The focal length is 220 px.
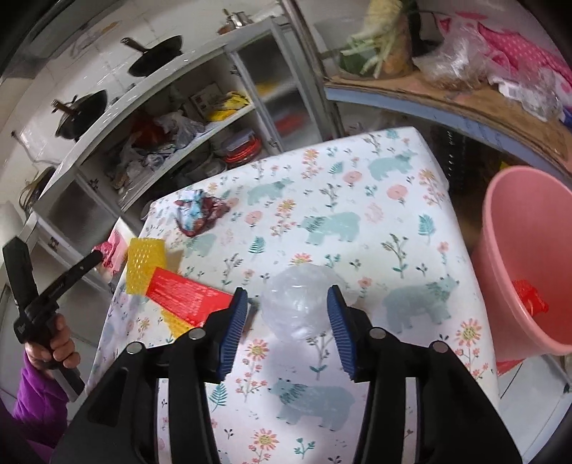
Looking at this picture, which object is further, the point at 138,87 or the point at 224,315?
the point at 138,87

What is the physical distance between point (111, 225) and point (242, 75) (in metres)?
0.86

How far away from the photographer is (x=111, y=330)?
25.5 cm

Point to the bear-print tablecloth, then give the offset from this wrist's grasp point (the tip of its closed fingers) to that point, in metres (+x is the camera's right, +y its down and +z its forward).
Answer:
(357, 199), offset (0.077, -0.076, 0.103)

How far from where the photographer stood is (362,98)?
15.14 inches

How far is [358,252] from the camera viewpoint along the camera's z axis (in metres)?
0.20

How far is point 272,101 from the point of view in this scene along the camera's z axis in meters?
0.85

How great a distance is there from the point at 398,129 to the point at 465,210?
0.48m

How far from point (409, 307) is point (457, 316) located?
0.137 ft

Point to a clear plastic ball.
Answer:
[300,303]

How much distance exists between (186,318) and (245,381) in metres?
0.08

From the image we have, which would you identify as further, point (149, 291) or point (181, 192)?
point (181, 192)

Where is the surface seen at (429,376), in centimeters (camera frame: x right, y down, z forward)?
(5.0, 5.0, 5.4)

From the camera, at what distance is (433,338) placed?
0.12 meters

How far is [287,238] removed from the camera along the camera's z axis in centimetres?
23.8

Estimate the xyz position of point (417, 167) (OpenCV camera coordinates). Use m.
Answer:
(0.152, -0.079, 0.215)

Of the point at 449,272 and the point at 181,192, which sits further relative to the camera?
the point at 181,192

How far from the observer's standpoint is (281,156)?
0.32m

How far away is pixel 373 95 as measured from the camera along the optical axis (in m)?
0.35
